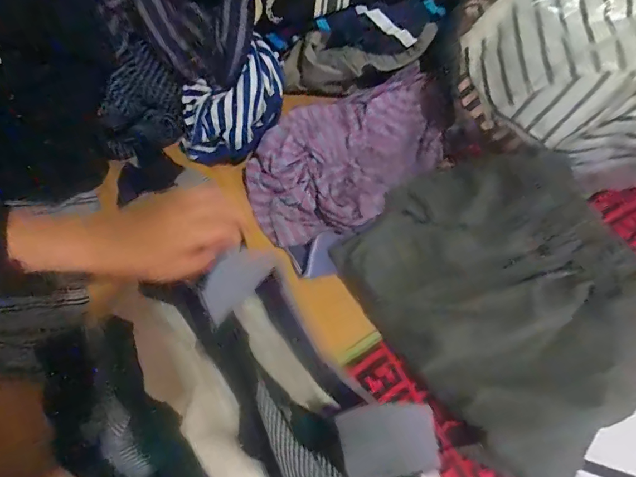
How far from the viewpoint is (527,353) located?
47.3cm

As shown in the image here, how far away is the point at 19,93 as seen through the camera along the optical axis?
0.540 m

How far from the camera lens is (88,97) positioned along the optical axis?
546 mm

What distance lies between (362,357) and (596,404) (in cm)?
23.1

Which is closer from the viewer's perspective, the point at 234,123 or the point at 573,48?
the point at 573,48

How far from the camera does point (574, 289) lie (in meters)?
0.491

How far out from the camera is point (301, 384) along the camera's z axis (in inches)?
15.09

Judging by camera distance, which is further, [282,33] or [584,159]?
[282,33]

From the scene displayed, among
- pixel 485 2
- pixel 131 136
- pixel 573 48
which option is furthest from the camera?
pixel 131 136

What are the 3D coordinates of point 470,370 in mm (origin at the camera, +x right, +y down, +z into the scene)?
(163, 143, 478)

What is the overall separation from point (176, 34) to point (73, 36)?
0.147 m

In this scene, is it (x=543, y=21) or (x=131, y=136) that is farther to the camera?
(x=131, y=136)

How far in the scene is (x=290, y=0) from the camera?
1.795 ft

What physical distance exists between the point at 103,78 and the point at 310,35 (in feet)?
0.916

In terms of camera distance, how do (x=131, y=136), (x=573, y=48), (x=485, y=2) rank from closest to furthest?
(x=573, y=48) → (x=485, y=2) → (x=131, y=136)

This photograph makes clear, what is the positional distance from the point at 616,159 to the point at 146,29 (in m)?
0.561

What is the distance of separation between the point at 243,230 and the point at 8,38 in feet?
1.470

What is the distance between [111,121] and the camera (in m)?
0.544

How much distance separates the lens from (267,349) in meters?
0.385

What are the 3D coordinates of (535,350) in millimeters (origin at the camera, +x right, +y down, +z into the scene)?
(227, 118, 473)

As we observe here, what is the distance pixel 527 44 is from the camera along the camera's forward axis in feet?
1.536

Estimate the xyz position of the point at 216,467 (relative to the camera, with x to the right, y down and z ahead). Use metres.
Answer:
(-0.097, 0.215, 0.391)

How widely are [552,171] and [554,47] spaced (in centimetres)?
12.8
